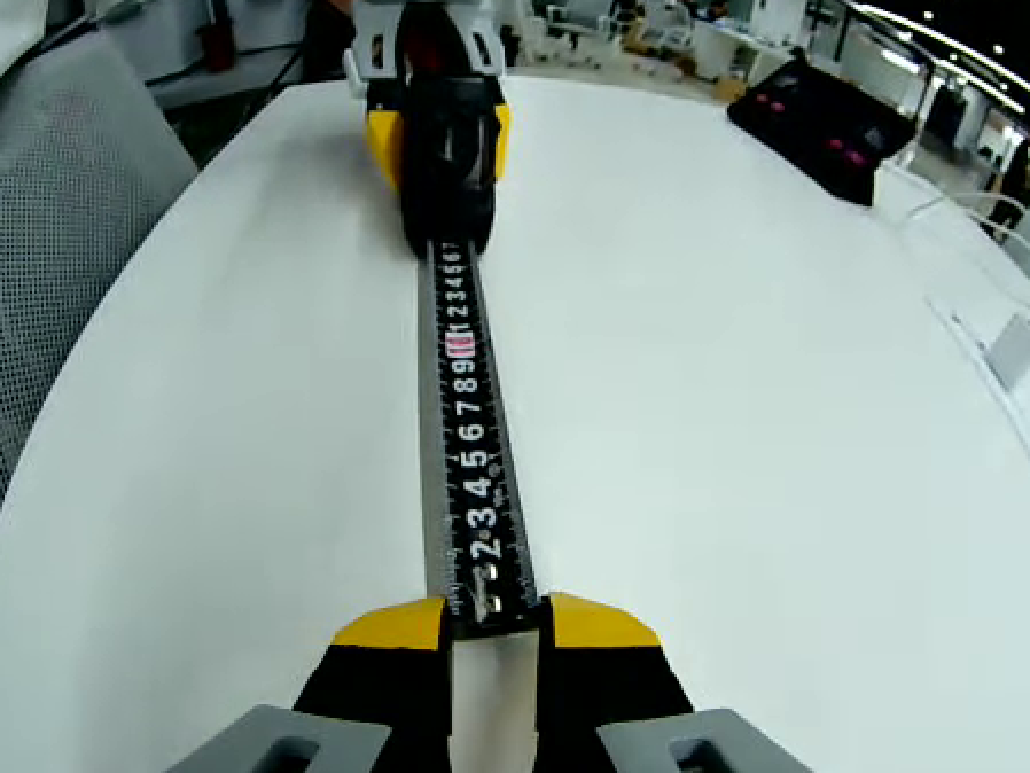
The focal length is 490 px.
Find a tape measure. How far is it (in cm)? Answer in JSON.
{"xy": [482, 531], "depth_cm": 12.7}
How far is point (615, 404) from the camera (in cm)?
18.4
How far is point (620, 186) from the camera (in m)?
0.332
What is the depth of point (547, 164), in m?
0.353
